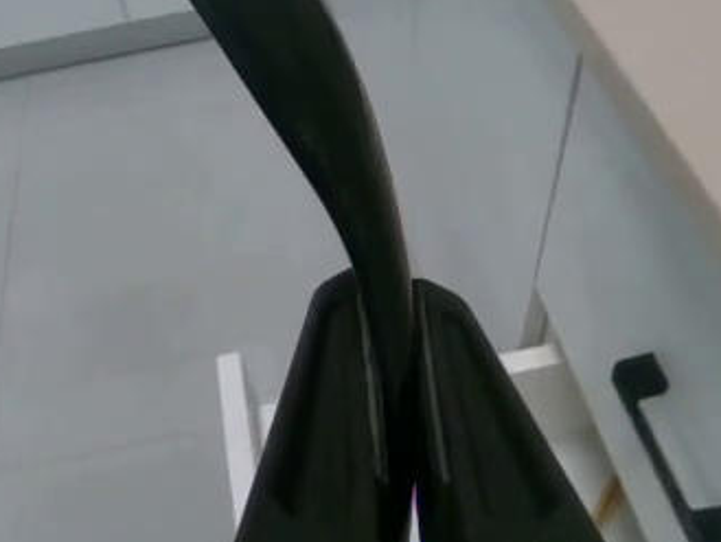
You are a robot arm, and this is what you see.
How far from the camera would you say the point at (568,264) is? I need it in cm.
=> 46.2
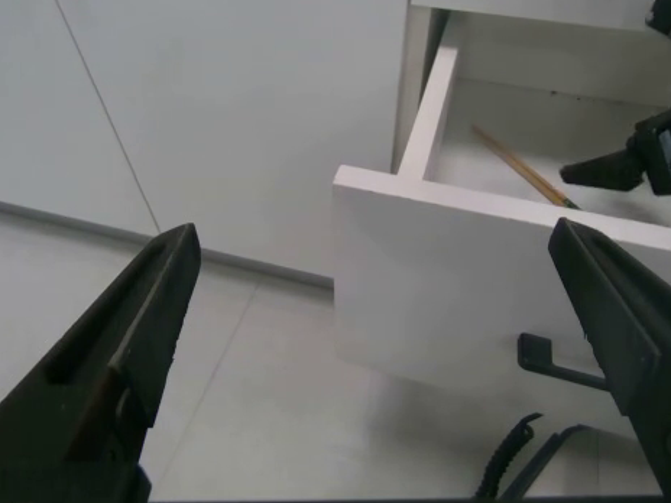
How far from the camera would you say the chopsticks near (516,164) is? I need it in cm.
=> 53.8
